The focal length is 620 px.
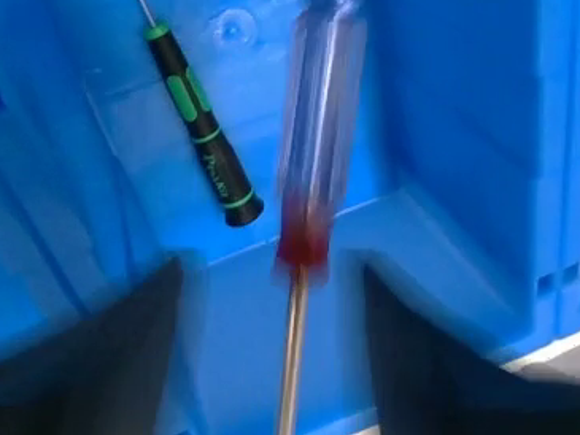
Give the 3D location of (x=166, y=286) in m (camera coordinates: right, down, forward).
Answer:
(-0.026, 0.015, 0.133)

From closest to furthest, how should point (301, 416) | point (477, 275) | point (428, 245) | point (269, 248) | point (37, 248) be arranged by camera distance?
point (37, 248)
point (301, 416)
point (477, 275)
point (428, 245)
point (269, 248)

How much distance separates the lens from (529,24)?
0.17 m

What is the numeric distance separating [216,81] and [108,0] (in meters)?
0.05

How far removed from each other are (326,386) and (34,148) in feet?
0.50

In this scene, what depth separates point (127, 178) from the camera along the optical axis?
0.887 ft

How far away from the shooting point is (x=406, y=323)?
0.10 m

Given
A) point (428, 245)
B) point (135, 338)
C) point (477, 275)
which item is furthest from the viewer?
point (428, 245)

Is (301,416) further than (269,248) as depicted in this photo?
No

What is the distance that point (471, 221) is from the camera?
0.26 meters

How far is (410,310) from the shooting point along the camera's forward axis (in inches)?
3.99

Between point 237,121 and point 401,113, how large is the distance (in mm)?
75

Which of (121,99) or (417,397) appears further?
(121,99)

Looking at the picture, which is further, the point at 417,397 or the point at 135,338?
the point at 135,338

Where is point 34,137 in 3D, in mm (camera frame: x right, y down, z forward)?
(-57, -18, 139)

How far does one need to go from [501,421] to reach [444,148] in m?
0.21

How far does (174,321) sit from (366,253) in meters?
0.17

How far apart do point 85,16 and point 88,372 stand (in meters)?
0.18

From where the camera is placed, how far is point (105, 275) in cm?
16.8

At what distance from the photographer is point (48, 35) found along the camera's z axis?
0.22 metres

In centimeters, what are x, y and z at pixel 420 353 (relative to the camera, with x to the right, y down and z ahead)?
(1.8, 1.8, 8.5)

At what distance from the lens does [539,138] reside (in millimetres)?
186

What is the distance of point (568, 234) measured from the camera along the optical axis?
21.4cm
